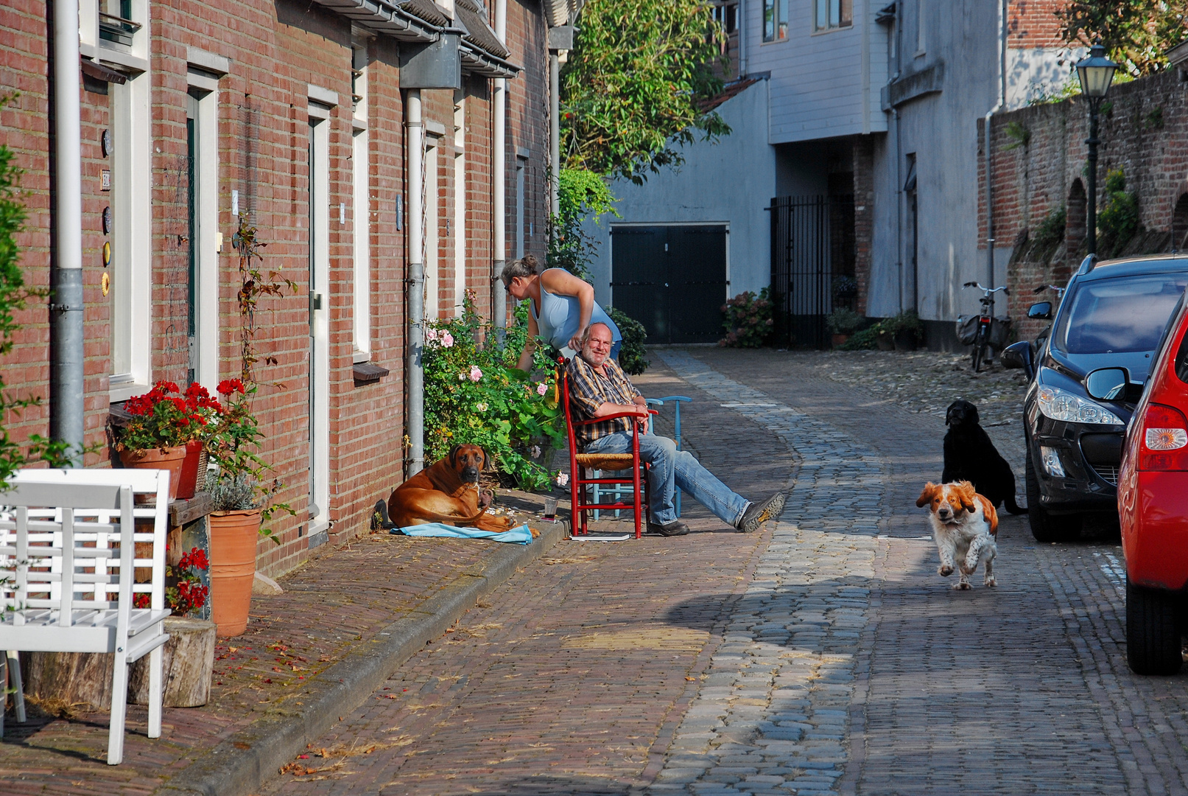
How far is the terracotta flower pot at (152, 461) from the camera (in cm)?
1225.8
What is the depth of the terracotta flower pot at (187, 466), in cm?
1257.0
